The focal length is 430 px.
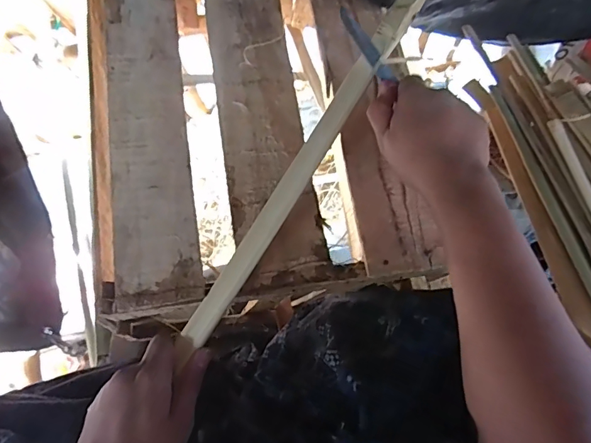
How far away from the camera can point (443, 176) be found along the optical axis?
34.8 cm

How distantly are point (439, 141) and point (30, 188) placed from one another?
0.793 m

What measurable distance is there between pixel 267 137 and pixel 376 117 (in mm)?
116

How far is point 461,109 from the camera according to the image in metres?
0.364

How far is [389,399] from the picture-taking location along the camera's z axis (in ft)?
1.078

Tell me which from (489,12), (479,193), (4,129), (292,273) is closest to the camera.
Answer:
(479,193)

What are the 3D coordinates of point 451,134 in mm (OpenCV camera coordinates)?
(131, -73, 359)

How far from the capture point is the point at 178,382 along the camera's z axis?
35.2cm

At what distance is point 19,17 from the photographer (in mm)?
871

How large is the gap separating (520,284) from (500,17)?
0.486 metres

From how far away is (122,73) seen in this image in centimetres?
45.6

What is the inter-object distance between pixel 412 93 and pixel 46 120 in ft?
3.920

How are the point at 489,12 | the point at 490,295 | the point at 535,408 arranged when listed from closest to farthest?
the point at 535,408
the point at 490,295
the point at 489,12

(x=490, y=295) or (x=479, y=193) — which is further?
(x=479, y=193)

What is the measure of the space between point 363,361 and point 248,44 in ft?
1.141

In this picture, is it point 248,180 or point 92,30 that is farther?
point 92,30

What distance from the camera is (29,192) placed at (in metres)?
0.843

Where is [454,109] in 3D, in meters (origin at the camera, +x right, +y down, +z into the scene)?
(0.136, -0.096, 0.365)

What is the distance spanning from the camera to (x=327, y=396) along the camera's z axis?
1.194 feet

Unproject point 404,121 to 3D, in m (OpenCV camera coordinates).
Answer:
(0.095, -0.086, 0.373)

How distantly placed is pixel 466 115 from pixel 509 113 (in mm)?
275

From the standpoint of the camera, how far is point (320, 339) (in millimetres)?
398

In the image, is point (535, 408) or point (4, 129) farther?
point (4, 129)
